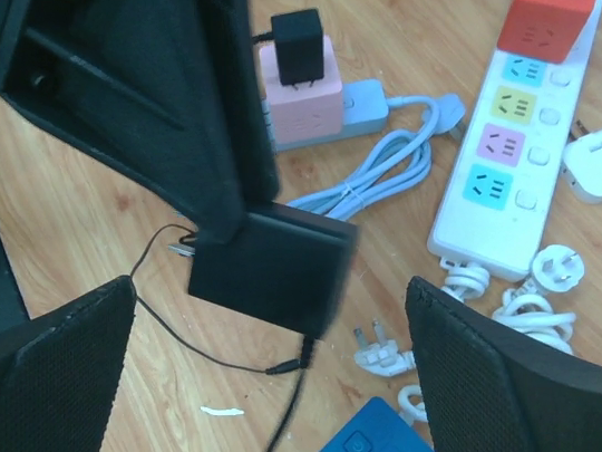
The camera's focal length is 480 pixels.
Question: In the camera image, the white power strip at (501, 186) is absent from which side of the black adapter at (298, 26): left or right?
Answer: Left.

Question: A guess about which side of the black adapter the white power strip is on turned out correct. Which side was guessed, left or right?
Answer: Right.

Question: If a waterline drawn on the image rose steadily from its bottom edge, which of the white power strip or the black adapter would it reach last?
Answer: The black adapter.

